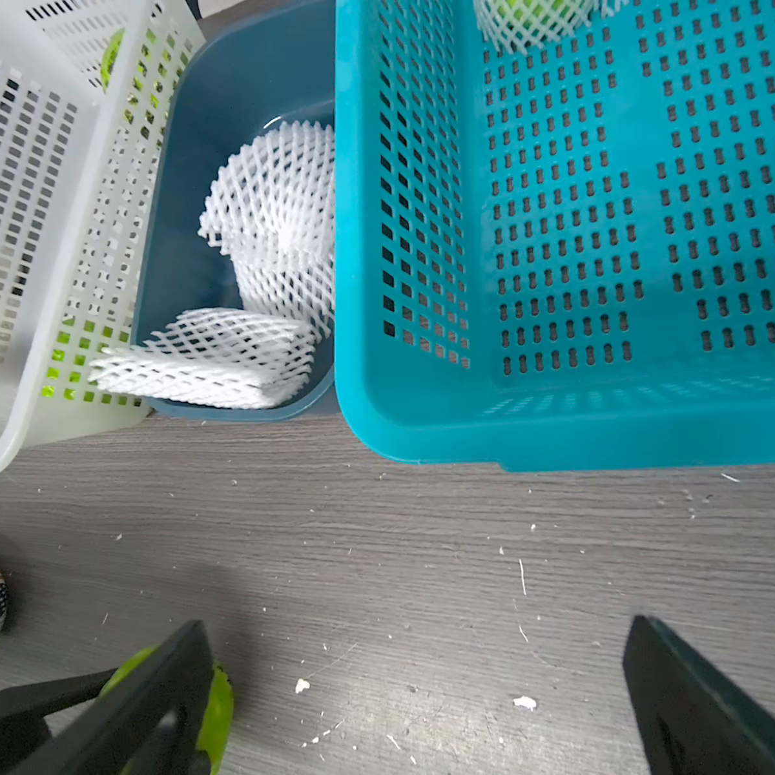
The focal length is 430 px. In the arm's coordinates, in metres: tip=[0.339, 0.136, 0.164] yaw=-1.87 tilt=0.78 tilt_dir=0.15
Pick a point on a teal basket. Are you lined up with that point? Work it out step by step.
Teal basket: at (704, 430)
Where the gripper would land if lowered vertically: (543, 555)
Offset right in the image ≈ 0.062 m
Offset up in the image ≈ 0.045 m
Image right, in the arm's axes = (cos(yaw), sin(yaw)) = (cos(-1.87), sin(-1.87)) = (-0.295, -0.956)
Image up, in the arm's axes = (-sin(yaw), cos(yaw)) = (0.956, -0.295)
Move = offset right * image right + offset up * image up = 0.062 * (-0.295, -0.956) + 0.045 * (0.956, -0.295) = (0.025, -0.073) m
New position = tip + move = (0.339, 0.136) + (0.025, -0.073) = (0.364, 0.063) m
Distance to move = sqrt(0.025^2 + (-0.073)^2) = 0.077 m
Lined up (within 0.02 m)? 0.077 >= 0.02, so no
